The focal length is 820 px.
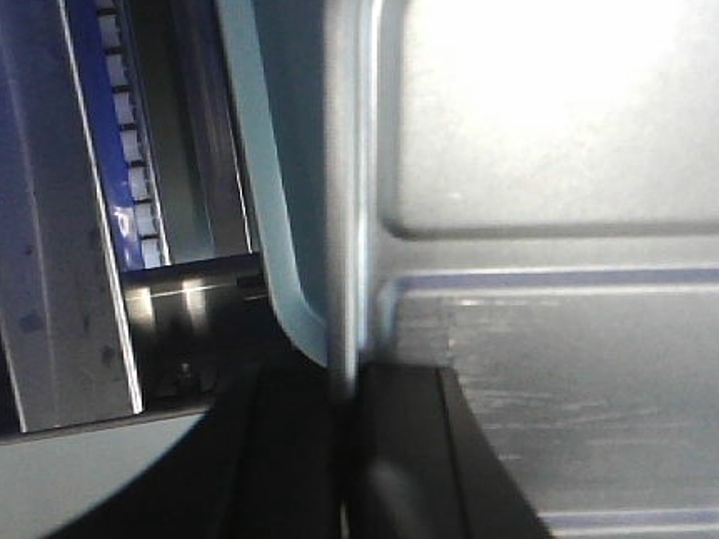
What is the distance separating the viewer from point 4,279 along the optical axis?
26.4 centimetres

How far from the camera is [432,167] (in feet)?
0.366

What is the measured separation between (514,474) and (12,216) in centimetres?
19.1

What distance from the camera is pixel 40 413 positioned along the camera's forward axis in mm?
277

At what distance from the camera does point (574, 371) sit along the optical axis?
12.6cm

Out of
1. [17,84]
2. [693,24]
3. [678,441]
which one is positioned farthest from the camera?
[17,84]

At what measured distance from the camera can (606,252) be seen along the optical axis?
0.120 metres

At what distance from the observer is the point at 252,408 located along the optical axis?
9.6cm

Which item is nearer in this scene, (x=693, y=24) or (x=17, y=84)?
(x=693, y=24)

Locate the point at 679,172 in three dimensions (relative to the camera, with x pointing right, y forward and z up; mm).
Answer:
(44, 115, 13)

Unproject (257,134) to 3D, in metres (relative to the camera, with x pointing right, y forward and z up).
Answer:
(-0.029, 0.236, 0.039)

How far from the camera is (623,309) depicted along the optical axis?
0.402 ft

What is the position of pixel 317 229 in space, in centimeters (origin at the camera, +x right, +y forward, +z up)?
(-1.3, 24.7, 1.2)

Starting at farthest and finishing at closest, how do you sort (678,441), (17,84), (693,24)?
(17,84) > (678,441) > (693,24)

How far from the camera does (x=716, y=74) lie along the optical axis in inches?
4.35

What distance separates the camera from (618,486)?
13.9 cm

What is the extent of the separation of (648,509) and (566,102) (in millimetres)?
74

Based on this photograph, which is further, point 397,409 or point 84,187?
point 84,187

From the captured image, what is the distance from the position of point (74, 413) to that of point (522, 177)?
0.691ft

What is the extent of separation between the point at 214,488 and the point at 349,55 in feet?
0.179

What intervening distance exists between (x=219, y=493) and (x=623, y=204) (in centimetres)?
7.1
